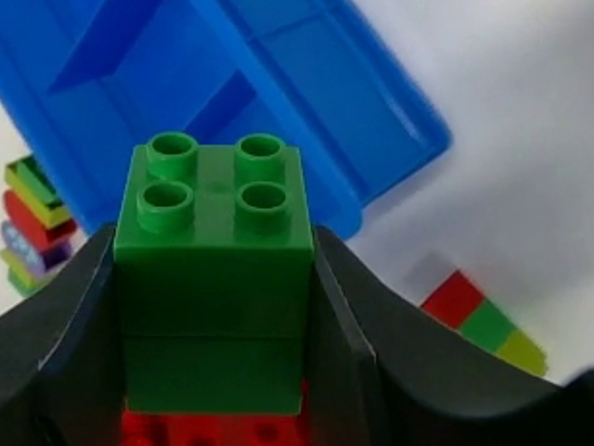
Measured across, the green brick located at (213, 244) comes to 3.1 centimetres.
